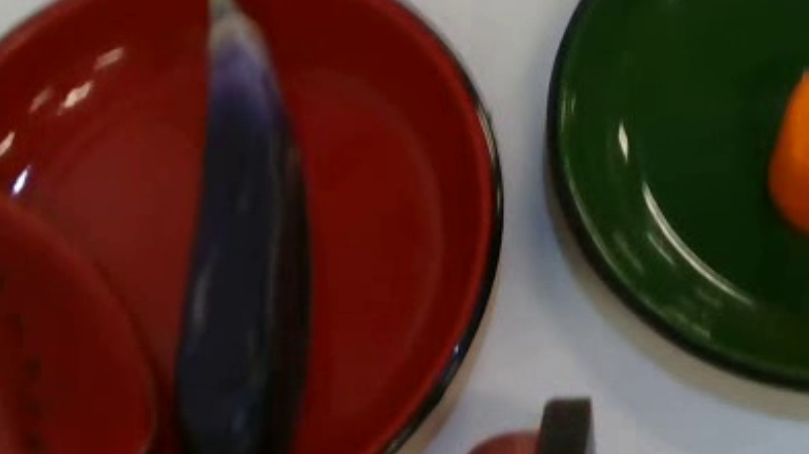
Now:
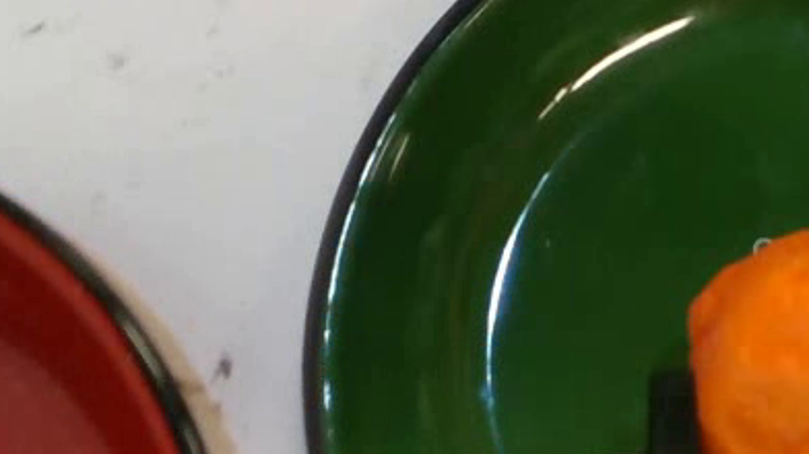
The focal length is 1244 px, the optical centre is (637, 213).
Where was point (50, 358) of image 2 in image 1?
[399, 92]
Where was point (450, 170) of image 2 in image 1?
[633, 13]
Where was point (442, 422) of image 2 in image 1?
[615, 145]
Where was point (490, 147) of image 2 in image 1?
[655, 6]
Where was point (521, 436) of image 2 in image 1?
[658, 160]
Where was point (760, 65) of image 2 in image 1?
out of view
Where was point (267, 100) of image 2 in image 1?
out of view
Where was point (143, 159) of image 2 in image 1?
[452, 5]
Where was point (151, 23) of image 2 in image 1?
out of view
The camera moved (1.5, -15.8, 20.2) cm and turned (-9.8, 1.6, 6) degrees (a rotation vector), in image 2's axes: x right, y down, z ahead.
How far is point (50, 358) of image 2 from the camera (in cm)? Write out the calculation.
Match in image 1: (399, 92)
Lens distortion: too large to triangulate
Depth by eye ≈ 29.2 cm
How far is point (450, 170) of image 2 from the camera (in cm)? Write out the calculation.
Match in image 1: (633, 13)
Lens distortion: small
With the camera's turn undone = (633, 13) rotated by (9.8, -1.6, -6) degrees = (564, -210)
Disparity in y = -210 - 170 = -380 px
Pixels from centre = -210 - 213 = -423 px
Depth = (focal length × move down - pixels from centre × move ahead) / disparity = (1244 × (-15.8) - (-423) × 20.2) / (-380) = (-19655.2 - (-8544.6)) / (-380) = -11110.6 / (-380) = 29.2 cm
